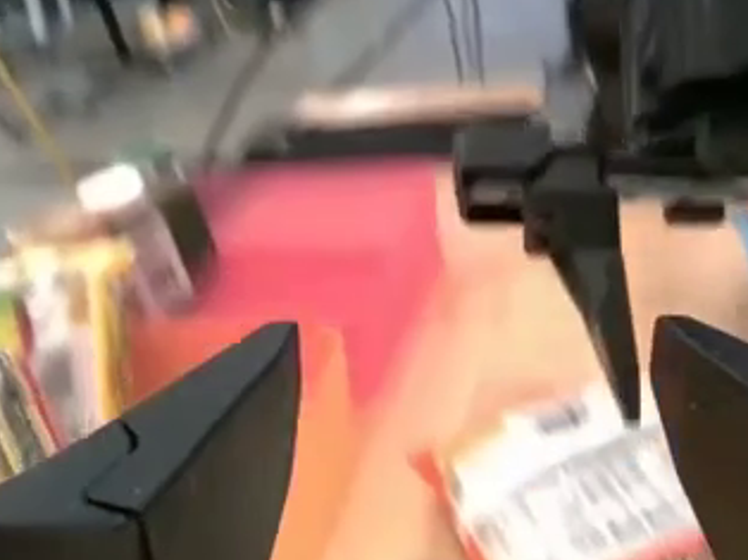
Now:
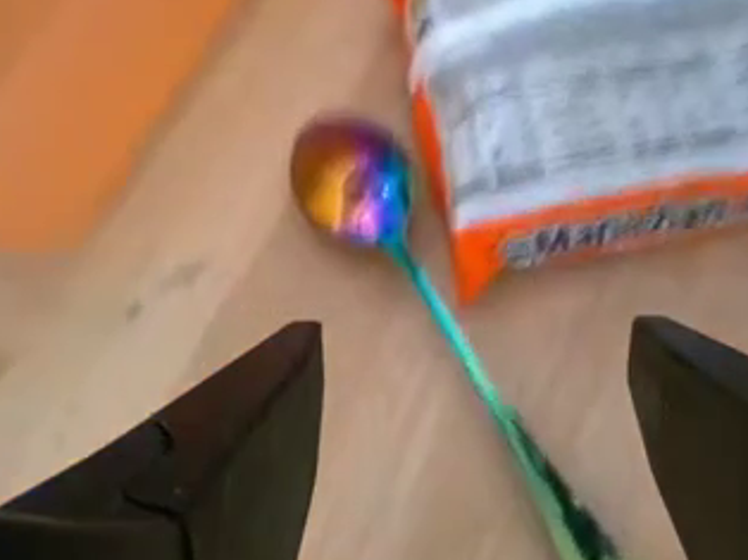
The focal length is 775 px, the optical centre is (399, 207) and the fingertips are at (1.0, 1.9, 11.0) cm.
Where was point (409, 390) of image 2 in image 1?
out of view
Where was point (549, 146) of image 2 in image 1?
[561, 546]
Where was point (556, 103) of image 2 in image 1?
[557, 518]
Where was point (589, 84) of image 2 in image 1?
[573, 501]
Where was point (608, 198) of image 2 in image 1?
out of view
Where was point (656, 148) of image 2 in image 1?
[630, 534]
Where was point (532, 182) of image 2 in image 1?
out of view
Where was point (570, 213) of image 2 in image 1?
out of view
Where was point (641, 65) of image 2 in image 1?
[601, 481]
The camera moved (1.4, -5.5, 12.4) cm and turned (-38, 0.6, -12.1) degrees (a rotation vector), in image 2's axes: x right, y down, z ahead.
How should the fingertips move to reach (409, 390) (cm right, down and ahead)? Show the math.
In image 1: out of view, so can't triangulate
Depth by eye ~ 21.0 cm
Right of the camera = (x - centre x) * depth / focal length = (409 - 399) * 21.0 / 775 = 0.3 cm
Down from the camera = (y - centre y) * depth / focal length = (390 - 207) * 21.0 / 775 = 5.0 cm
Offset = (right, down, depth) - fingertips = (0.3, 5.0, 21.0) - (1.0, 1.9, 11.0) = (-0.7, 3.1, 10.0) cm
Between the fingers? no
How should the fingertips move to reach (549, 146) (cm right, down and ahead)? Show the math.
In image 1: (561, 546)
Lens distortion: small
Corrected for the turn = (561, 546) rotated by (38, -0.6, 12.1) degrees = (526, 36)
Shift in y = 36 - 146 = -110 px
Pixels from centre = 36 - 207 = -171 px
Depth = (focal length * move down - pixels from centre * move ahead) / shift = (775 * (-5.5) - (-171) * 12.4) / (-110) = (-4262.5 - (-2120.4)) / (-110) = -2142.1 / (-110) = 19.5 cm
Right of the camera = (x - centre x) * depth / focal length = (549 - 399) * 19.5 / 775 = 3.8 cm
Down from the camera = (y - centre y) * depth / focal length = (146 - 207) * 19.5 / 775 = -1.5 cm
Offset = (right, down, depth) - fingertips = (3.8, -1.5, 19.5) - (1.0, 1.9, 11.0) = (2.8, -3.4, 8.5) cm
Between the fingers? no
